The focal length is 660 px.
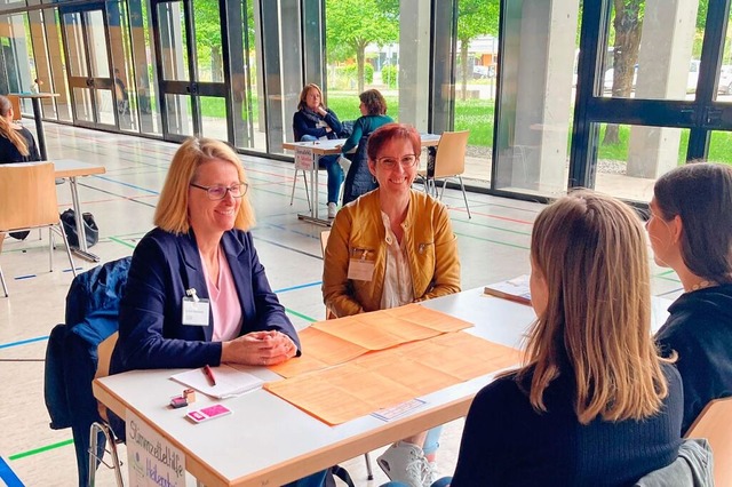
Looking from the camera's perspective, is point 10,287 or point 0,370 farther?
point 10,287

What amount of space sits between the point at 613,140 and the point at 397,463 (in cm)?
561

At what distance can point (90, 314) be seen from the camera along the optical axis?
78.4 inches

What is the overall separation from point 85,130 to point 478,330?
51.4 feet

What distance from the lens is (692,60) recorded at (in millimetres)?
6039

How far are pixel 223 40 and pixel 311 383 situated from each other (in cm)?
1057

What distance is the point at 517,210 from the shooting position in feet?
23.7

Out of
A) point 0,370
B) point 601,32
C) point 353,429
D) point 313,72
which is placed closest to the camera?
point 353,429

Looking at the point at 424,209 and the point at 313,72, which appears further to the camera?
the point at 313,72

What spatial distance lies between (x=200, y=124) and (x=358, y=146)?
7.56 metres

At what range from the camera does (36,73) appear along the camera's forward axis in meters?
18.4

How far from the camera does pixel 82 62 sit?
52.8 feet

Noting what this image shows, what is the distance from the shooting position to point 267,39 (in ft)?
34.9

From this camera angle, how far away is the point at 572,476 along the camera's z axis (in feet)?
3.41

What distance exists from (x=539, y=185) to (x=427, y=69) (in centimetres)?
220

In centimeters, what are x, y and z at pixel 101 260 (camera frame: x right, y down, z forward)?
(-212, 13, 533)

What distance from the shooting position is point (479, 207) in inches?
292

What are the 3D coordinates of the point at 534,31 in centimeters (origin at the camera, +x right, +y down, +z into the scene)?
(190, -239, 748)

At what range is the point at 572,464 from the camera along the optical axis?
3.41ft

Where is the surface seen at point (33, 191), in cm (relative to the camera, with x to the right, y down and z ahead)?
(-223, -35, 446)

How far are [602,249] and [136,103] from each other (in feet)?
48.4

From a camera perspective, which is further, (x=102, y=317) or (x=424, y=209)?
(x=424, y=209)

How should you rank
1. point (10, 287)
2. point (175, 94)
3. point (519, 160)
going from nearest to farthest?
point (10, 287) → point (519, 160) → point (175, 94)
